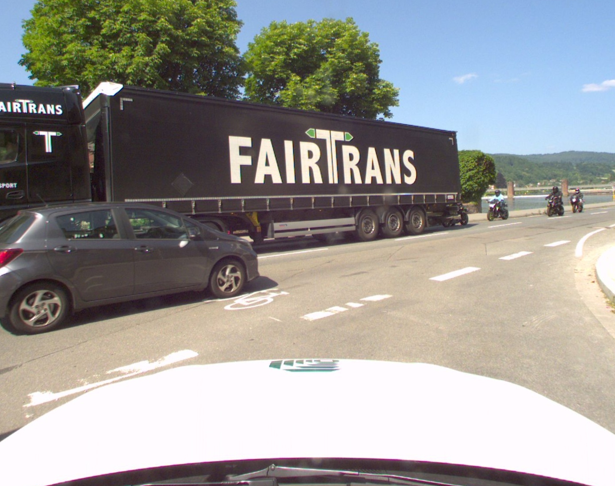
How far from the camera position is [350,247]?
12.1 m

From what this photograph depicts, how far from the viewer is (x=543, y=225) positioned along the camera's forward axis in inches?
695

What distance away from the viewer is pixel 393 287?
23.1 feet

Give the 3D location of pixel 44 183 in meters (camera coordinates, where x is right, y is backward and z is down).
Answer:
(-5.10, -8.10, -1.15)

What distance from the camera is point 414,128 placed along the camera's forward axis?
15694 mm

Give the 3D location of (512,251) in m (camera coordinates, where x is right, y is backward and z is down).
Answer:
(4.90, -10.49, 0.18)

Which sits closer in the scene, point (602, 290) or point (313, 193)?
point (602, 290)

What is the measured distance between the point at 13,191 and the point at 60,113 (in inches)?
69.4

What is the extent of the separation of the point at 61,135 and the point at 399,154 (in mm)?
10464

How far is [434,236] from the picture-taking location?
47.1 ft

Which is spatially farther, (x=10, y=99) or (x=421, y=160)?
(x=421, y=160)

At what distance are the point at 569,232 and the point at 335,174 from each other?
825cm

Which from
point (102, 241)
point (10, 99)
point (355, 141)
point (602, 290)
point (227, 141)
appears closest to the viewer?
point (102, 241)

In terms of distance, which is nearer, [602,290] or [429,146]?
[602,290]

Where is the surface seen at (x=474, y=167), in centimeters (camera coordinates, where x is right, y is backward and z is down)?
(1089, -2798, -494)

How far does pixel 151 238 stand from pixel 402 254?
6526 millimetres

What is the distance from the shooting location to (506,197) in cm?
2370

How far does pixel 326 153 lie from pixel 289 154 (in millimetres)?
1364

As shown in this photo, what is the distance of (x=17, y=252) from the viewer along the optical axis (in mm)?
4879

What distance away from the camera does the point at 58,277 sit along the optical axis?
16.7 ft

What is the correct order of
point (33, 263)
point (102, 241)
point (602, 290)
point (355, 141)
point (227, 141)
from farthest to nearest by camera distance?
point (355, 141), point (227, 141), point (602, 290), point (102, 241), point (33, 263)

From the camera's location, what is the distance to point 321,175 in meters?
12.8

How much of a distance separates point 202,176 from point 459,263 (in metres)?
6.13
